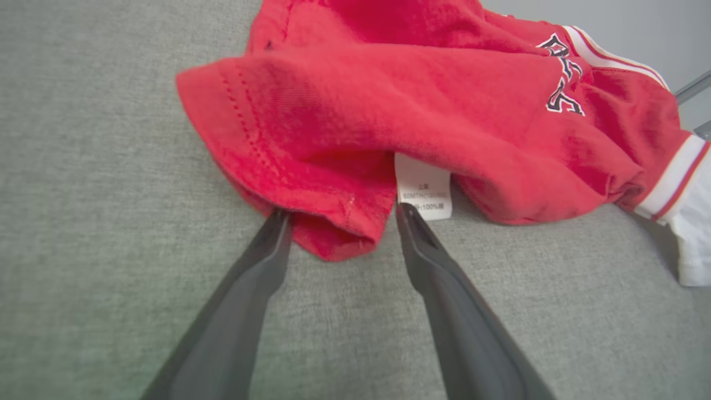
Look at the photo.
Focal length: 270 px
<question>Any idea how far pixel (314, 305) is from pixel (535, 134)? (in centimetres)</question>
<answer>Around 16.9 cm.</answer>
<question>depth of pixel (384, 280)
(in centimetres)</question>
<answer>Somewhere near 10.2 cm.</answer>
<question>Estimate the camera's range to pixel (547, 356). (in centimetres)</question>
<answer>The camera is 11.0 cm from pixel (547, 356).</answer>
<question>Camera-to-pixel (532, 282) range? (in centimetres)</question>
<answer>Its depth is about 12.3 cm.</answer>
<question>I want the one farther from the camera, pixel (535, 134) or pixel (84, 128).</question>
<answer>It's pixel (535, 134).</answer>
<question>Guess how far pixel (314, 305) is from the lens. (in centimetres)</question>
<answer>Close to 9.2 cm.</answer>
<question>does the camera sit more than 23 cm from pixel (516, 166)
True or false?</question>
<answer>false</answer>
